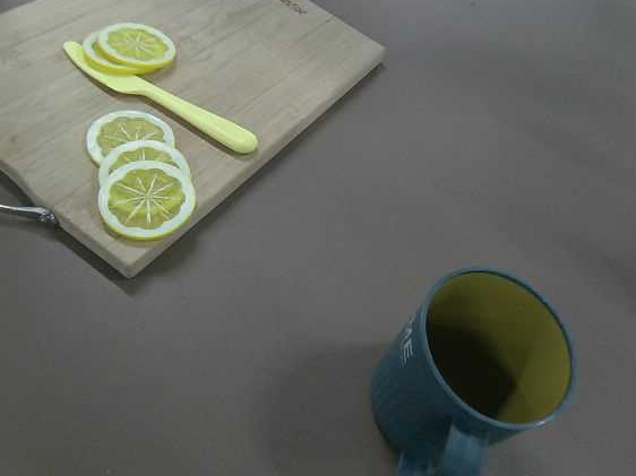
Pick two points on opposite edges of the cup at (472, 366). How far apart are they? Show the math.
Real size ≈ 11.9 cm
Endpoints: (383, 433), (551, 308)
Size in pixels = √((551 - 383)² + (433 - 308)²) = 209 px
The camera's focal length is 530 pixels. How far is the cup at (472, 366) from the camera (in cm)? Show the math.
Depth = focal length · real size / size in pixels = 530 · 11.9 / 209 = 30.2 cm
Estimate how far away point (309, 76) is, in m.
0.462
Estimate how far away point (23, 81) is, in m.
0.376
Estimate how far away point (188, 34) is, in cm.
45.2
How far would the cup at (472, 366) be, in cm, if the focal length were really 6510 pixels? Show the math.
Depth = focal length · real size / size in pixels = 6510 · 11.9 / 209 = 370.7 cm
